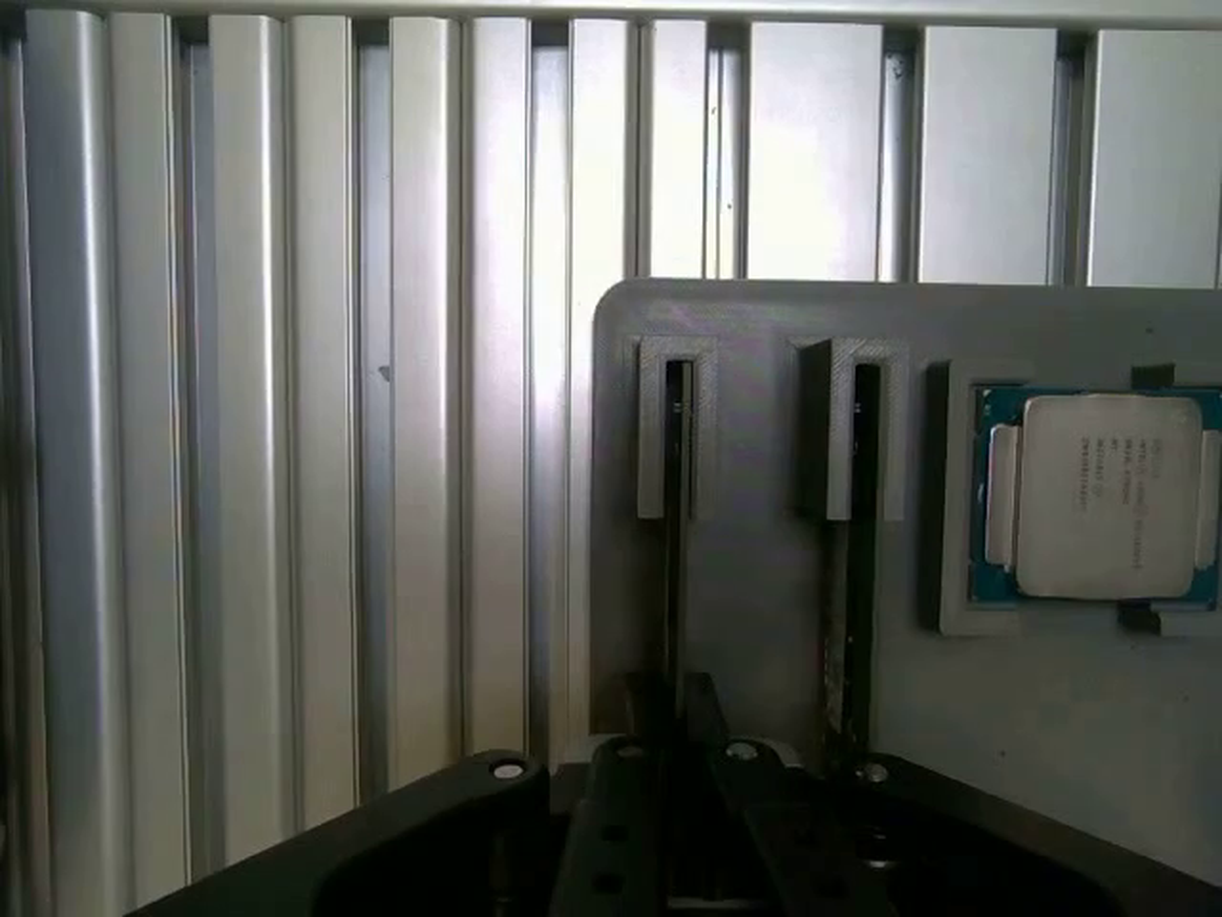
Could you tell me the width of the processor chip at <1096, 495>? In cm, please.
4 cm wide.
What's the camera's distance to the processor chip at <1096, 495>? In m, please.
0.15 m from the camera.
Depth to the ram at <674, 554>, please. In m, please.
Looks like 0.15 m.
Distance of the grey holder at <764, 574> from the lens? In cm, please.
16 cm from the camera.
